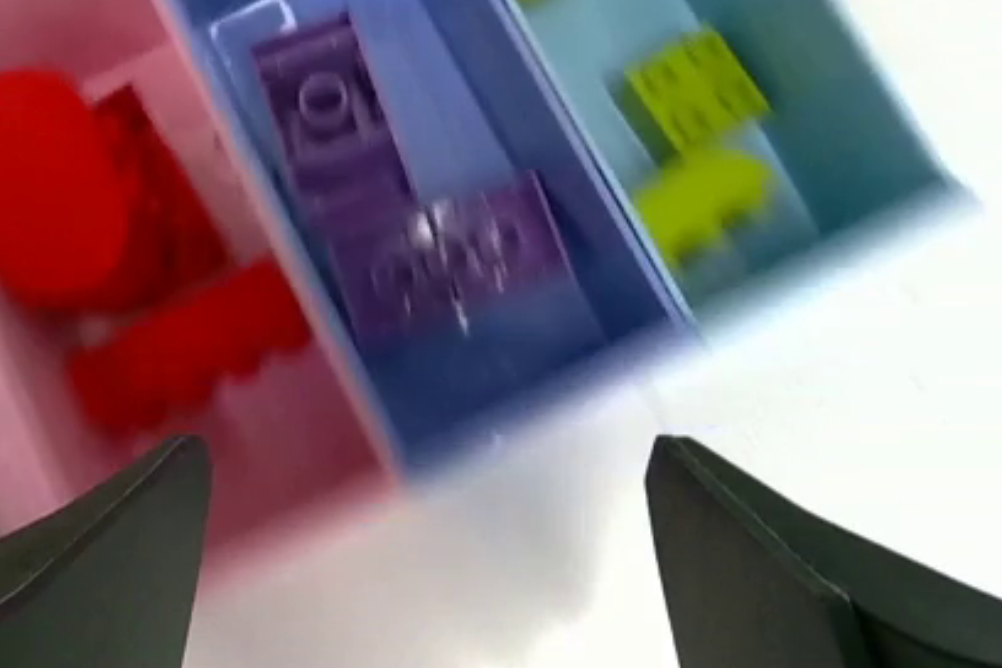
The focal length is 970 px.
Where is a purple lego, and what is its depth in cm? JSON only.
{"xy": [337, 141], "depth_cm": 26.6}
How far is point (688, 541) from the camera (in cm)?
12.7
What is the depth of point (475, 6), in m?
0.258
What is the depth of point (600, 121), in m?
0.306
